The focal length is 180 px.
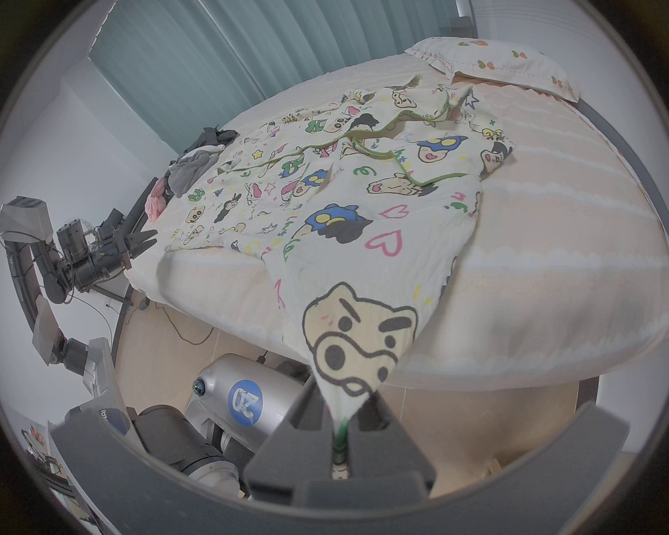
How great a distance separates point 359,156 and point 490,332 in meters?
0.207

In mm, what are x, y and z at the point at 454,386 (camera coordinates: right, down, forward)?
(88, 87, 103)

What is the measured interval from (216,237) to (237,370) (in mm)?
303

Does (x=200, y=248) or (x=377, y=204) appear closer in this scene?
(x=377, y=204)

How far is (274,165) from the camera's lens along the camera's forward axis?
10.72 inches

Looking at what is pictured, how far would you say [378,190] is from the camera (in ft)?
0.513

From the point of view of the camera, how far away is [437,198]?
0.375 feet

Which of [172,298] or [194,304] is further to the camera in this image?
[172,298]

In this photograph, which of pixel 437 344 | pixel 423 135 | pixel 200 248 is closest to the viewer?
pixel 437 344

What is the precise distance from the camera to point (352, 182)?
16.8 centimetres

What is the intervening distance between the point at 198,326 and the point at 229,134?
0.942m

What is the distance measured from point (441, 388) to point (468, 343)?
0.146 ft

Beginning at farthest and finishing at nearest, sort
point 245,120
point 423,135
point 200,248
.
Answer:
point 245,120, point 200,248, point 423,135

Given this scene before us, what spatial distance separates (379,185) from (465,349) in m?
0.153

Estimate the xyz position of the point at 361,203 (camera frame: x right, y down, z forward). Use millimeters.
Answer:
(23, -55, 148)

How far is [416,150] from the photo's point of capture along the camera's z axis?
0.155 meters

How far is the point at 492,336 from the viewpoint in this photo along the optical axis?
91 mm

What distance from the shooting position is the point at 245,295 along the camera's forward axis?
0.591 feet

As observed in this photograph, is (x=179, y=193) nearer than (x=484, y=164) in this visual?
No

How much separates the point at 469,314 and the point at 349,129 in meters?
0.262

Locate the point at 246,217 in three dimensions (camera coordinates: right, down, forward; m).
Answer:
(-0.123, -0.071, 0.232)

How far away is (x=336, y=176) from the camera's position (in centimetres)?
18.5

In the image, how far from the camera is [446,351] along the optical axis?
0.332 ft
